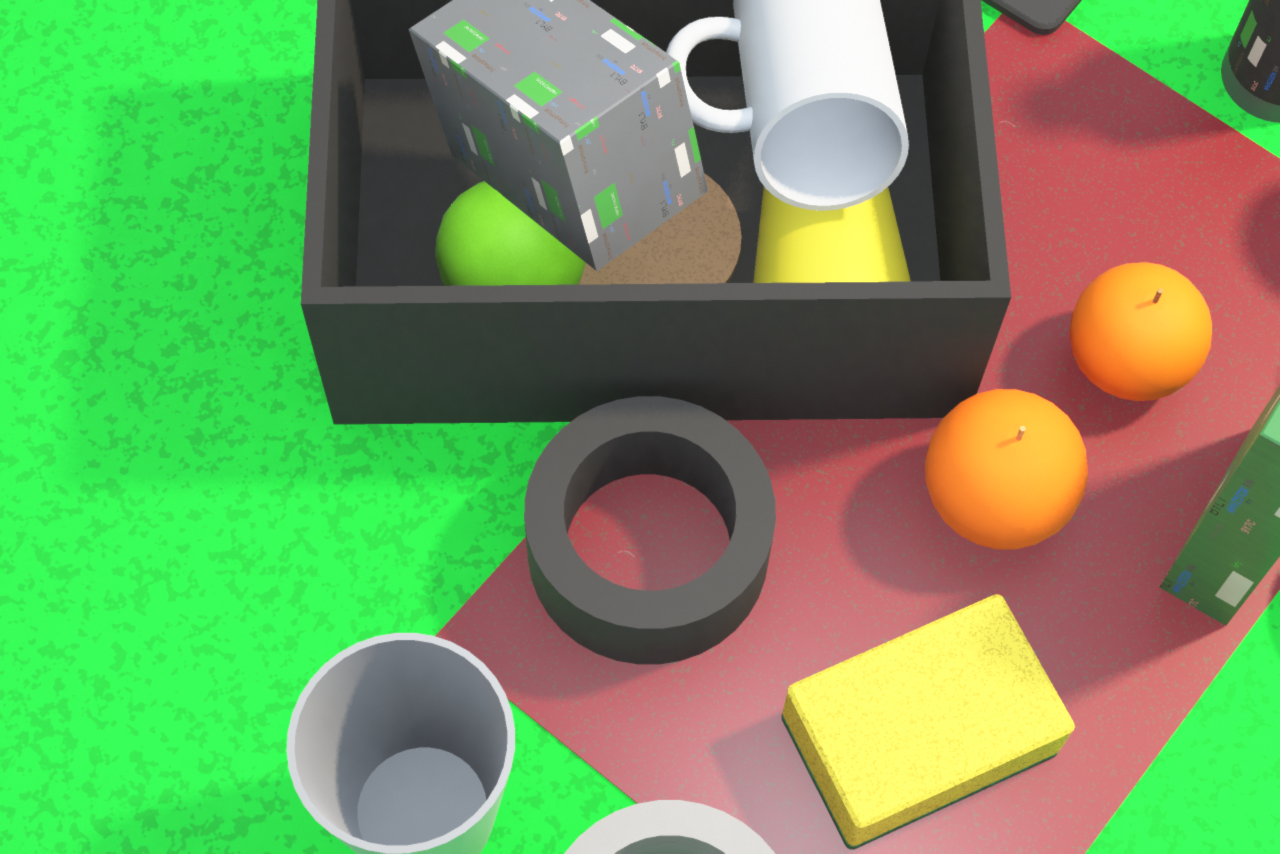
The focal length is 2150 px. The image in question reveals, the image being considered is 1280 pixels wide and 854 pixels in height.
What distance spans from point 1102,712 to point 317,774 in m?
0.35

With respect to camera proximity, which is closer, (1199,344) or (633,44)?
(633,44)

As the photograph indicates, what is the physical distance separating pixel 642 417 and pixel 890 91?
180 millimetres

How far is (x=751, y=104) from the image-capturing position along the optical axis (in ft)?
3.13

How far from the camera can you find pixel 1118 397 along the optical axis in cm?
102.5

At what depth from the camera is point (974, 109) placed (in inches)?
37.40

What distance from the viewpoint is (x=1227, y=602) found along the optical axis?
0.96 metres

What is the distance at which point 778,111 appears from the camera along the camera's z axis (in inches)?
36.40

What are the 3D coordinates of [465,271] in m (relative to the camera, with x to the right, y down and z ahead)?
(-0.080, -0.071, 0.984)

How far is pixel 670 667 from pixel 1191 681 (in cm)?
23.4

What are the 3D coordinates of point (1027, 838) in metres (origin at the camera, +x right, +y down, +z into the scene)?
(0.168, 0.179, 0.934)

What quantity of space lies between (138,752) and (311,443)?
16.4cm

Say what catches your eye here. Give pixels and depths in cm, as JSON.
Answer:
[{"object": "mug", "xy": [797, 72], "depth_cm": 93.1}]

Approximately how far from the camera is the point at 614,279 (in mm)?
1040

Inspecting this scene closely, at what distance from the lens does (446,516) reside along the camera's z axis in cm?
99.6

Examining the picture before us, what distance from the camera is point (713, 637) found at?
956 millimetres

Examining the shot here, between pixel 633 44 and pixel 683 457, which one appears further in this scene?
pixel 683 457
